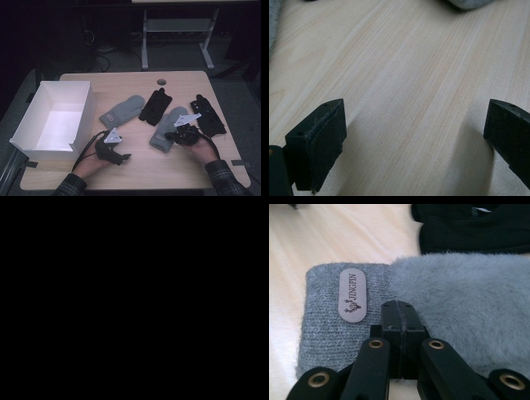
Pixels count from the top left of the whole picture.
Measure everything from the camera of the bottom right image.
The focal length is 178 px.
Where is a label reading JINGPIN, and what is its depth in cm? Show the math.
Location: (352, 294)
Edge pixels: (338, 295), (366, 295)
Apparent size = 366 − 338 = 28 px
Physical size ≈ 2.1 cm
Distance from the camera = focal length × physical size / apparent size = 178 × 2.1 / 28 = 13.3 cm
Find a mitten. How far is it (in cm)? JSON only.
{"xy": [465, 310], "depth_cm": 10.9}
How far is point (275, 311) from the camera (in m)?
0.15
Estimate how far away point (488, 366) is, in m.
0.09
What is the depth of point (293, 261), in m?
0.17
